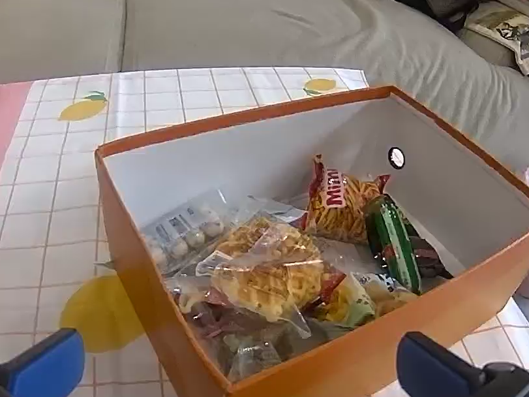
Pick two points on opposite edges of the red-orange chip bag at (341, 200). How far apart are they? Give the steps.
Physical size ≈ 5.9 cm
Endpoints: (331, 238), (349, 176)
Apparent size = √((349 − 331)² + (238 − 176)²) = 65 px
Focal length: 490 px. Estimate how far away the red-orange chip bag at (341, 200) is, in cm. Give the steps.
Depth = focal length × physical size ÷ apparent size = 490 × 5.9 ÷ 65 = 44.5 cm
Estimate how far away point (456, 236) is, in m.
0.439
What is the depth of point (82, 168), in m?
0.513
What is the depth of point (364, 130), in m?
0.463
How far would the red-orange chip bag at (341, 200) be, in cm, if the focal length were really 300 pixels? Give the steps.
Depth = focal length × physical size ÷ apparent size = 300 × 5.9 ÷ 65 = 27.2 cm
